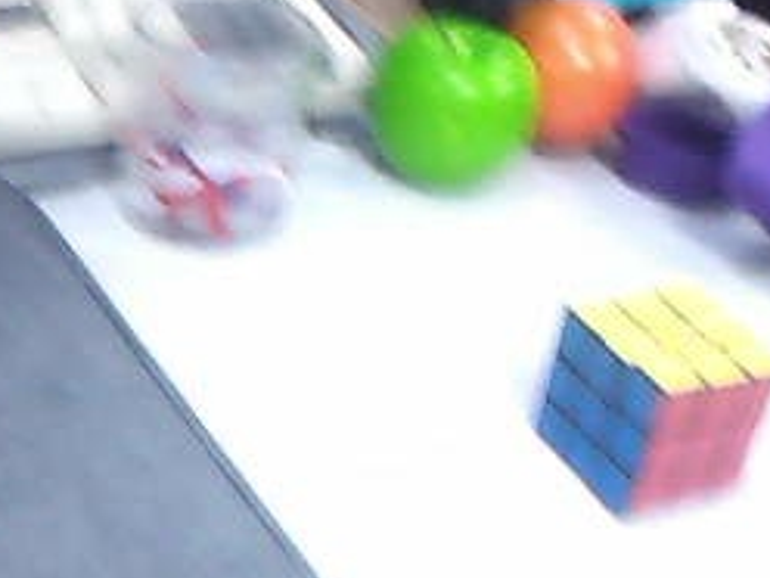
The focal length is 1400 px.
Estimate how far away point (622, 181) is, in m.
0.715
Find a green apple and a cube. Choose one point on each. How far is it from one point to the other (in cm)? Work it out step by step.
Green apple: at (457, 79), depth ≈ 63.9 cm
Cube: at (656, 389), depth ≈ 46.1 cm
Offset across the image ≈ 13.9 cm
Depth offset = 63.9 − 46.1 = 17.8 cm
Distance = √(offset across the image² + depth offset²) = √(13.9² + 17.8²) = 22.6 cm
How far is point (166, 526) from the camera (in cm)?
41.8
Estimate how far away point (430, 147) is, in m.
0.647
